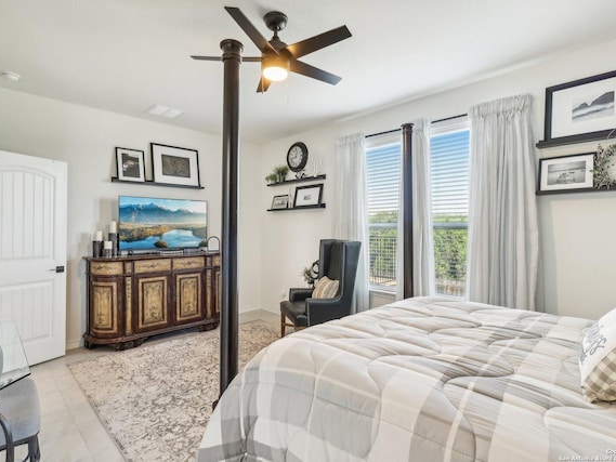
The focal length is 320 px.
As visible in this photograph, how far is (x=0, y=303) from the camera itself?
2.95 meters

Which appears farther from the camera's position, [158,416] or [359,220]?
[359,220]

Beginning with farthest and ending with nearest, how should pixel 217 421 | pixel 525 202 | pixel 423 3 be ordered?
1. pixel 525 202
2. pixel 423 3
3. pixel 217 421

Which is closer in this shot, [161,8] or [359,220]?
[161,8]

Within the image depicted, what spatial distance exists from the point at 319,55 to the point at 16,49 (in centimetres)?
234

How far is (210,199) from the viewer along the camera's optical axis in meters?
4.81

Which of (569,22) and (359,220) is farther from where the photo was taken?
(359,220)

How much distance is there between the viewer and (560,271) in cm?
262

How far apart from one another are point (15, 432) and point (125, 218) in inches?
115

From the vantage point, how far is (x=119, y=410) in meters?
2.33

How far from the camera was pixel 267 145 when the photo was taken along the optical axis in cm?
537

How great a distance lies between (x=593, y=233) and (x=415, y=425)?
2450 mm

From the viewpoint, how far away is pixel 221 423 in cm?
140

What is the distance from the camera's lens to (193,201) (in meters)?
4.47

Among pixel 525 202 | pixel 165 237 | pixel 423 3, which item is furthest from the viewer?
pixel 165 237

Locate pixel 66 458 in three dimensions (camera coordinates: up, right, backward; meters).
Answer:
(-1.30, -1.38, -1.84)

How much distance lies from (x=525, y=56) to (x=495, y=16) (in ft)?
2.36

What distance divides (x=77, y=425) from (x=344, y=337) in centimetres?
197

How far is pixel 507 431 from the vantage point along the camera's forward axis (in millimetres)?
857

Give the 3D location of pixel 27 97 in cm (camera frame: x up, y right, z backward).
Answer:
(138, -292, -335)

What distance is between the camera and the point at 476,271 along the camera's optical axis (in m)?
2.93

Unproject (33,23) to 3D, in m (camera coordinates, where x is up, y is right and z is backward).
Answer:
(1.40, -1.86, -2.17)

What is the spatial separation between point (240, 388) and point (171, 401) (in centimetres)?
141
